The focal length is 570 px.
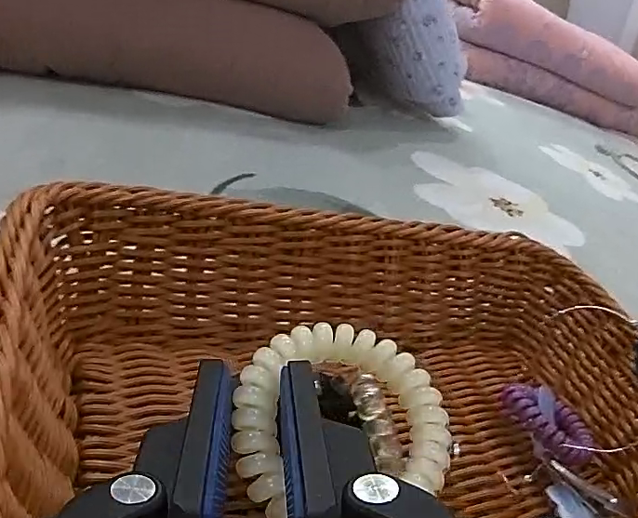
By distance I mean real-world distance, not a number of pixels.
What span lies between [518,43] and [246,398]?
4.085ft

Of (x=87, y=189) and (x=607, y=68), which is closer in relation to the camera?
(x=87, y=189)

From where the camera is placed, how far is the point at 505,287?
309 millimetres

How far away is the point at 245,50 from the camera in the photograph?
515 mm

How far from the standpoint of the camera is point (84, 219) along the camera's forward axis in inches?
8.40

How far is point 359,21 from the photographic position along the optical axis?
2.082 ft

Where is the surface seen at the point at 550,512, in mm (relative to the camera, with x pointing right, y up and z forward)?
(99, -107, 211)

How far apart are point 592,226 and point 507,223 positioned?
0.533ft

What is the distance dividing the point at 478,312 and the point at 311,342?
0.190 metres

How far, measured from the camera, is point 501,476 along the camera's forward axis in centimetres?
22.2

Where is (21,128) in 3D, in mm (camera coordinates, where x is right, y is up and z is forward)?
(-220, 96, 379)

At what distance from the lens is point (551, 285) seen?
0.307 metres

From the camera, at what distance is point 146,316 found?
23.3 centimetres

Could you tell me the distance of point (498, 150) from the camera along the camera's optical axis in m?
0.735

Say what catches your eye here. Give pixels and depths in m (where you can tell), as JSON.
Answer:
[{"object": "woven wicker basket", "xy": [272, 210], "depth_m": 0.248}, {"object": "cream spiral bracelet", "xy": [401, 381]}, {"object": "purple spiral band", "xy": [542, 418]}, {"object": "pink quilt", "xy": [552, 48], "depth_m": 1.181}]

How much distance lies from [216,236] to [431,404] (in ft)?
0.429

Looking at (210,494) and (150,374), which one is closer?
(210,494)

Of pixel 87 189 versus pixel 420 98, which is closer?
pixel 87 189
